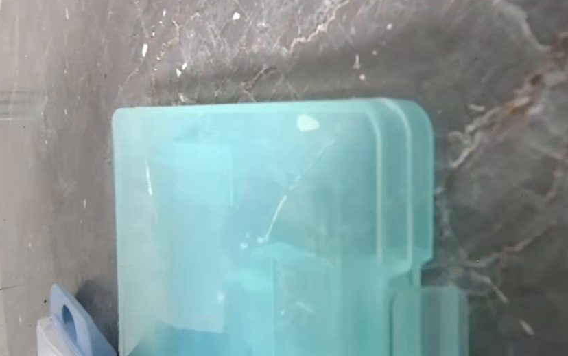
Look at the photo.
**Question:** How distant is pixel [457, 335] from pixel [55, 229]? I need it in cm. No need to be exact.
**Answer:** 36 cm

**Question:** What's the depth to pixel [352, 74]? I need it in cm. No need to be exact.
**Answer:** 11 cm

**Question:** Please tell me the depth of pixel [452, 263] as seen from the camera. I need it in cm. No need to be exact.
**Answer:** 9 cm

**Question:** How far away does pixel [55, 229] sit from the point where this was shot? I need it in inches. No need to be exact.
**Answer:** 15 in

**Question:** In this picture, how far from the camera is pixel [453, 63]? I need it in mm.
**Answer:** 89 mm

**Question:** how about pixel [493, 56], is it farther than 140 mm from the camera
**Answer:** no

